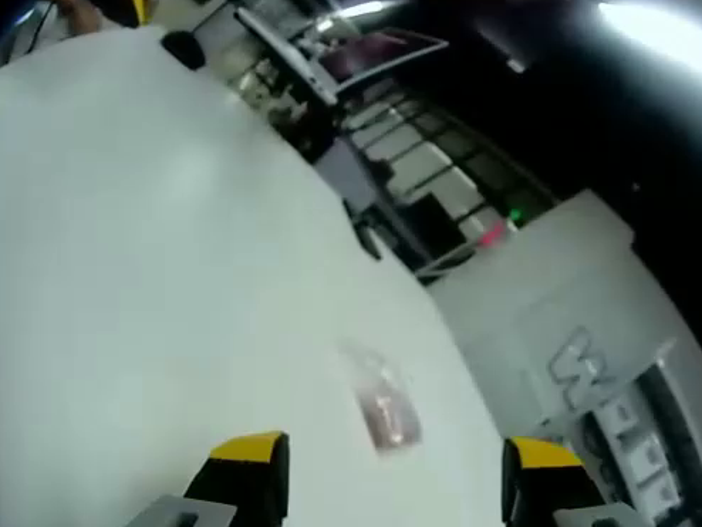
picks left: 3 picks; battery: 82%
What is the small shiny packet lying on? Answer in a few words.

On a white tabletop

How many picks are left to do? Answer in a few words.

3 picks

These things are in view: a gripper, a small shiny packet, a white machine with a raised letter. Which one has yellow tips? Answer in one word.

Gripper

hey which is further back, the spot at (604,304) or the bag at (387,406)

The spot at (604,304).

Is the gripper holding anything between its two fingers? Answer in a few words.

No, it is empty

